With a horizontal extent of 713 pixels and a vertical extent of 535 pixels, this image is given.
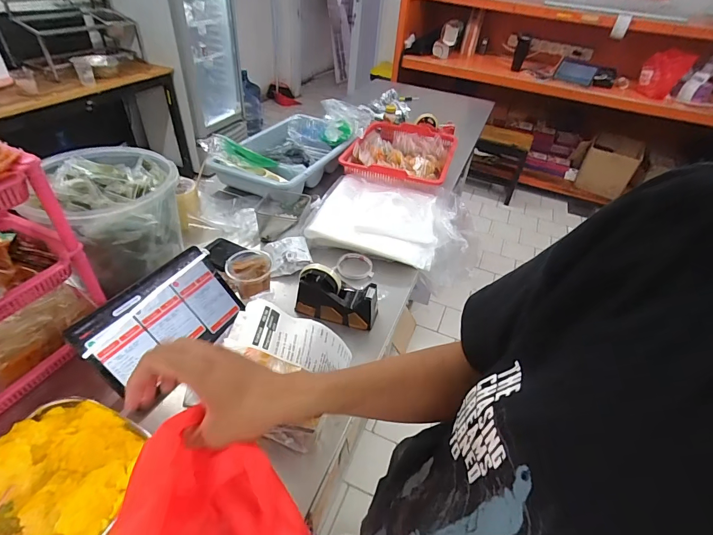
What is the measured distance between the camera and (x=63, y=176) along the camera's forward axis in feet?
2.300

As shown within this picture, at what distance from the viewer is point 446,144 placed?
4.503ft

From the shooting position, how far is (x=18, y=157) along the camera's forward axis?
48.7cm

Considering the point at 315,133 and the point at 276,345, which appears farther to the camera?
the point at 315,133

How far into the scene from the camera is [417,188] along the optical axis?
1.054 metres

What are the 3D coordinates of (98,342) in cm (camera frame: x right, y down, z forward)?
(-38.7, 11.3, 56.3)

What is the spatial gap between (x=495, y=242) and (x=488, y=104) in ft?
2.958

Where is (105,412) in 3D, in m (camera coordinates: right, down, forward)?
(-0.353, 0.203, 0.525)

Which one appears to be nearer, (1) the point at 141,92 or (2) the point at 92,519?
(2) the point at 92,519

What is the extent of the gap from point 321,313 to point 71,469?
0.419m

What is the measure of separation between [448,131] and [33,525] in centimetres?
148.1

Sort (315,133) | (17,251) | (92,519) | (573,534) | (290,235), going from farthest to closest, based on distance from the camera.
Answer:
1. (315,133)
2. (290,235)
3. (17,251)
4. (92,519)
5. (573,534)

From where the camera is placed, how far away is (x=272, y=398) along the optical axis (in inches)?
13.19

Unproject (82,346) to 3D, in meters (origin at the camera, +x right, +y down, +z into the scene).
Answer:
(-0.404, 0.116, 0.553)

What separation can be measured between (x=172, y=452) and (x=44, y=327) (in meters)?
0.460

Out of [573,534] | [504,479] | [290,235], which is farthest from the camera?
[290,235]

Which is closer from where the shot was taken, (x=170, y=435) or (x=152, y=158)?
(x=170, y=435)

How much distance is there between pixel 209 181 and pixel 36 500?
0.911 metres

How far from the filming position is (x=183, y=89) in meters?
2.496

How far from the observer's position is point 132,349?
1.946 feet

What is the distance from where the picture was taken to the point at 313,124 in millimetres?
1308

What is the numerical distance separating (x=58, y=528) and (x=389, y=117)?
53.78 inches

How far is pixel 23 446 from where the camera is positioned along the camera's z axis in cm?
49.1
